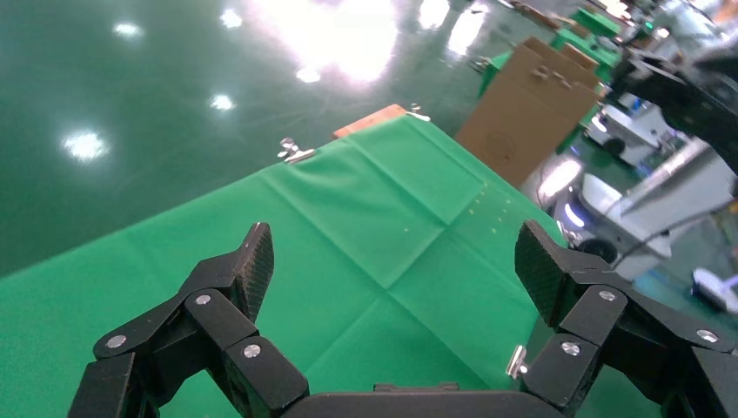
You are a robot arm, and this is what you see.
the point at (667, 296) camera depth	249 centimetres
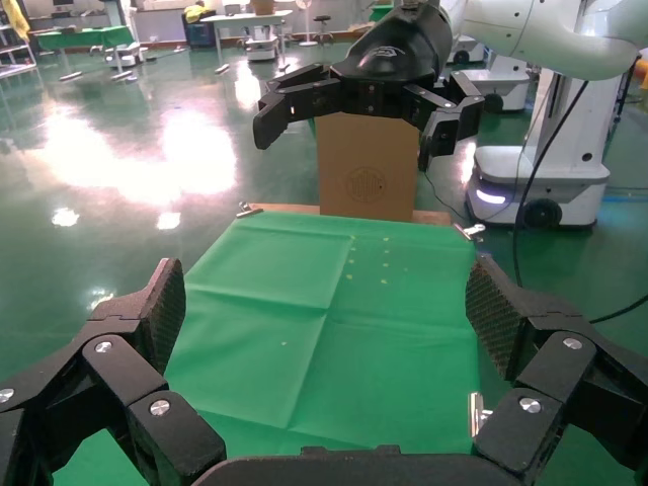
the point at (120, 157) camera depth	339 centimetres
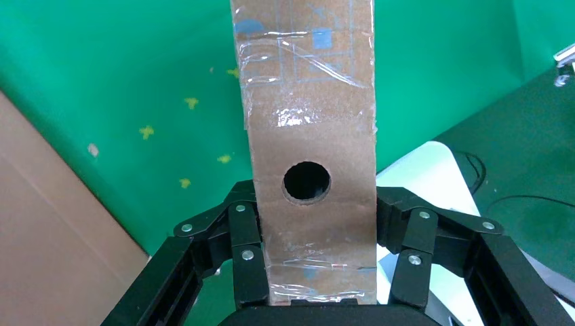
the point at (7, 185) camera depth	23 centimetres
